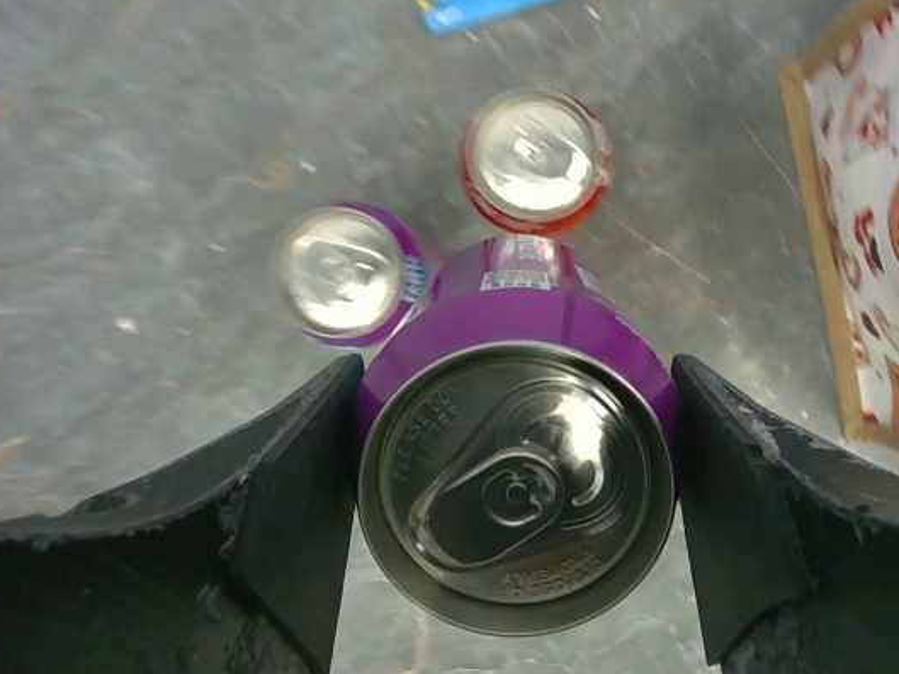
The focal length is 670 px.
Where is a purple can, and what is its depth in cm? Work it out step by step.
Position in the image: (352, 270)
Edges: (300, 322), (401, 221)
Size in the image = √((401 − 300)² + (322 − 221)²) = 143 px
True size ≈ 6.0 cm
Distance from the camera = focal length × true size / size in the image = 670 × 6.0 / 143 = 28.1 cm
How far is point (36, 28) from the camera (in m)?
0.398
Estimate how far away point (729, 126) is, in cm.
38.3
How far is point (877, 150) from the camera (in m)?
0.272
